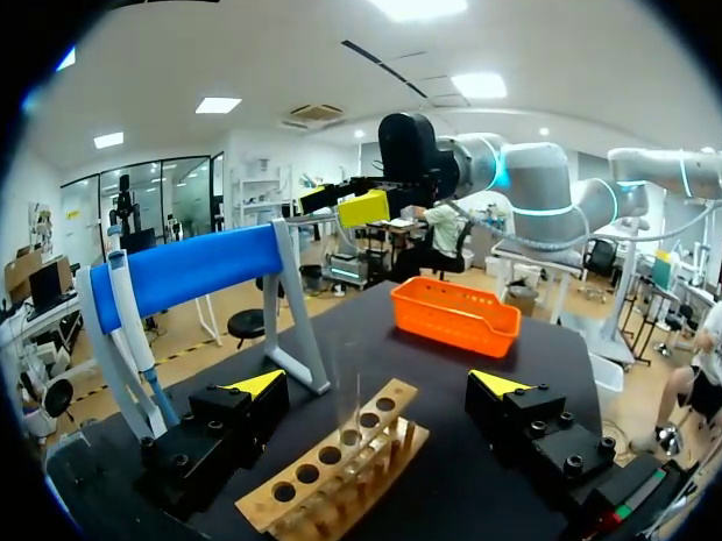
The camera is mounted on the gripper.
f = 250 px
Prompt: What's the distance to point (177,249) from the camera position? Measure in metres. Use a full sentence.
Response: Seen from the camera, point (177,249) lies at a depth of 0.22 metres.

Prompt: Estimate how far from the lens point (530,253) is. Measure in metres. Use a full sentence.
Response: Seen from the camera, point (530,253) lies at a depth of 0.30 metres.

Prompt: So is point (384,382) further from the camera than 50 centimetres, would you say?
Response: no

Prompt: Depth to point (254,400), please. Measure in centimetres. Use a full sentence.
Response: Relative to the camera, point (254,400) sits at a depth of 7 centimetres.

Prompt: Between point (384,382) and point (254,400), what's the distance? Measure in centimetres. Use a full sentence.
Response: The direct distance between point (384,382) and point (254,400) works out to 37 centimetres.

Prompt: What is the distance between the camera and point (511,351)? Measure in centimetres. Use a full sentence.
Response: Point (511,351) appears at a camera distance of 45 centimetres.

